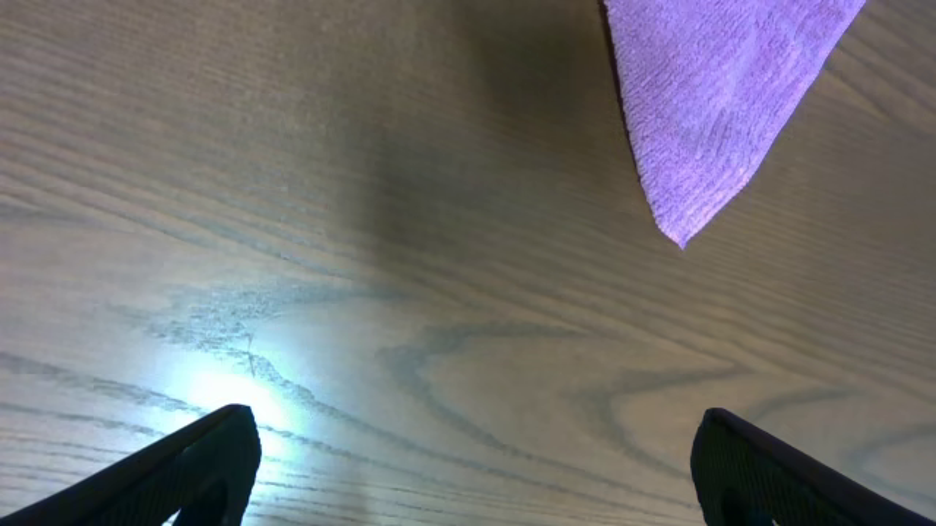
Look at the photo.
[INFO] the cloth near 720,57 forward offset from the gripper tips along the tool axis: 9.1 inches
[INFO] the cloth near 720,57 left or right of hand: right
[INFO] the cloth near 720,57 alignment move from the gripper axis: 5.8 inches to the right and 2.3 inches up
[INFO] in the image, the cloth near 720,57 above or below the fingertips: above
